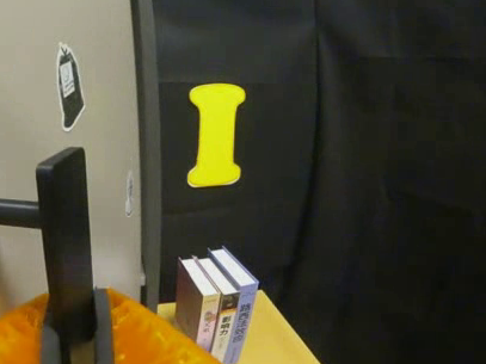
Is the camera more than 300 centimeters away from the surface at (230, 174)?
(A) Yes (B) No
(B) No
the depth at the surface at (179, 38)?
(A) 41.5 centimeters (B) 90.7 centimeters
(B) 90.7 centimeters
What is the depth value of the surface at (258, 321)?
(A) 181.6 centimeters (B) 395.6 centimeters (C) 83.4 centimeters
(C) 83.4 centimeters
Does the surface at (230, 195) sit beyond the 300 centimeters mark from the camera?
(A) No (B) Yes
(A) No
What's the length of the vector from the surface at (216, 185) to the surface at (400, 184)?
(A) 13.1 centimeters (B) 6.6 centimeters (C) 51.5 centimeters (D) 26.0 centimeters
(C) 51.5 centimeters
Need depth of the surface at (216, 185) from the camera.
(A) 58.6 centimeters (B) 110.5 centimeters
(B) 110.5 centimeters
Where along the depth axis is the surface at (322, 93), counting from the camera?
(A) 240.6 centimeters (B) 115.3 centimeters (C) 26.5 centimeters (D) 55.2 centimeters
(B) 115.3 centimeters
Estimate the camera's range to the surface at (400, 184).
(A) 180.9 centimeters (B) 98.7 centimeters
(B) 98.7 centimeters
